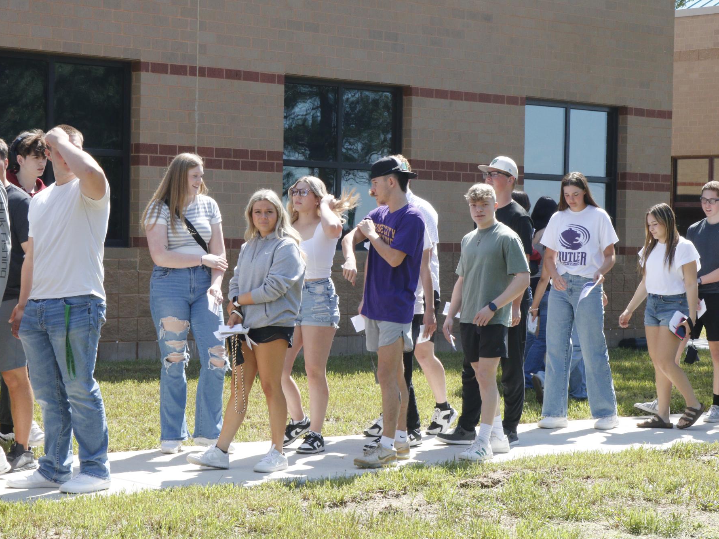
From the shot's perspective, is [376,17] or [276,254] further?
[376,17]

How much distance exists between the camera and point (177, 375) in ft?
22.7

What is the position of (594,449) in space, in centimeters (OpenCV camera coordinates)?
(184, 141, 745)

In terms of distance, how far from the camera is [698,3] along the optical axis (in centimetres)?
2978

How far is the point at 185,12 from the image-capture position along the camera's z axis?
39.2 feet

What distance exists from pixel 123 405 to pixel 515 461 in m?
3.84

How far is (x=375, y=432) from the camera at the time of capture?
7.67m

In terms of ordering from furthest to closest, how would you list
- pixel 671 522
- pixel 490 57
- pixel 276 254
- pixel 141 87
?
pixel 490 57 > pixel 141 87 > pixel 276 254 > pixel 671 522

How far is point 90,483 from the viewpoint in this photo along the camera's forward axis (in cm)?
571

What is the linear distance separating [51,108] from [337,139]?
154 inches

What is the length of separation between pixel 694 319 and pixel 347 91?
6573mm

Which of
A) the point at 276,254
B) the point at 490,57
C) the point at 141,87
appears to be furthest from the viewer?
the point at 490,57

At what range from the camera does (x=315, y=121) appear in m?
13.2

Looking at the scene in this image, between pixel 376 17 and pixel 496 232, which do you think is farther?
pixel 376 17

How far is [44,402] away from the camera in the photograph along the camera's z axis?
232 inches

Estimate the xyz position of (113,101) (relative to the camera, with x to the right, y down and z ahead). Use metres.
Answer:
(-3.06, -2.09, 11.78)

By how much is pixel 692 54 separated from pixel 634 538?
68.5 feet

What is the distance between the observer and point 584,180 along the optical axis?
8364 mm

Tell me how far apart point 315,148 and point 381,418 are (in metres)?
6.20

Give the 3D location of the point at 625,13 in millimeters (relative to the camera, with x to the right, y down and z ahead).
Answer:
(4410, -4246, 15730)

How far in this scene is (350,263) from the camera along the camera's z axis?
21.7 feet

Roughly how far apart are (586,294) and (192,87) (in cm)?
607

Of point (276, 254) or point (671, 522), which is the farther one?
point (276, 254)
